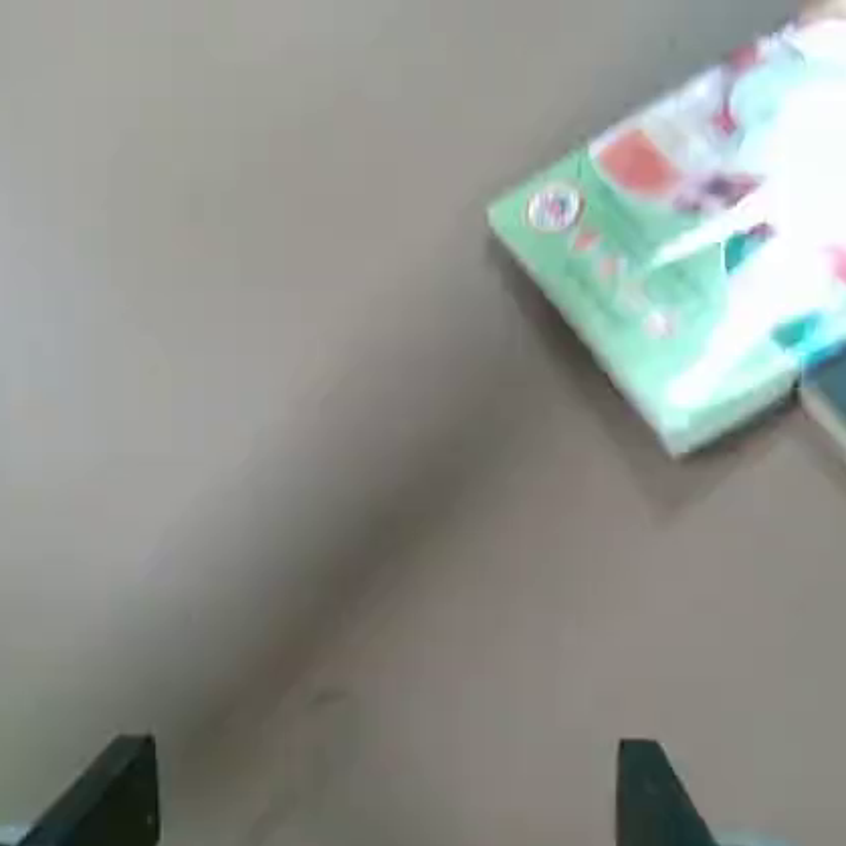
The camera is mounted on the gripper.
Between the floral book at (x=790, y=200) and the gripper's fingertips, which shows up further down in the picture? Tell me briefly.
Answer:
The gripper's fingertips are further down in the picture.
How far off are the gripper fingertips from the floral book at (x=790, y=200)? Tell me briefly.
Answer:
About 12.7 inches straight-line.
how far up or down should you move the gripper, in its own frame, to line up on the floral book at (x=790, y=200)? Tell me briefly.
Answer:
It's 6.3 inches up in the gripper's frame.
